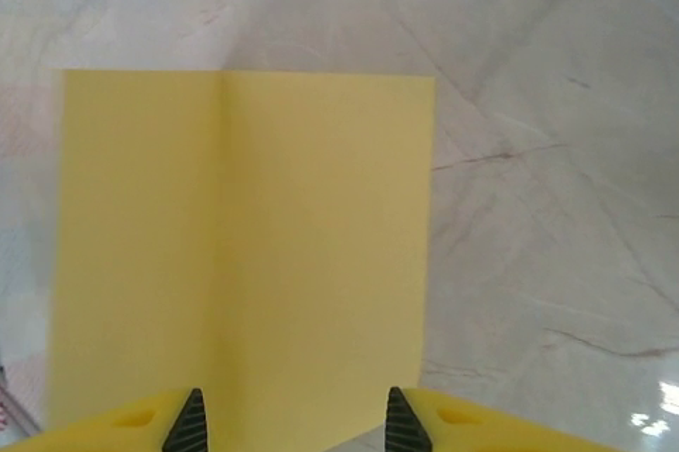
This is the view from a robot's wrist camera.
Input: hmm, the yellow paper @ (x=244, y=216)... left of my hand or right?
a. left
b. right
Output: a
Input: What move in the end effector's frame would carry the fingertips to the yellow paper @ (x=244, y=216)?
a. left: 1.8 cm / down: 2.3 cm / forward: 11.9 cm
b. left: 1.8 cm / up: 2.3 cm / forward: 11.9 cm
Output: a
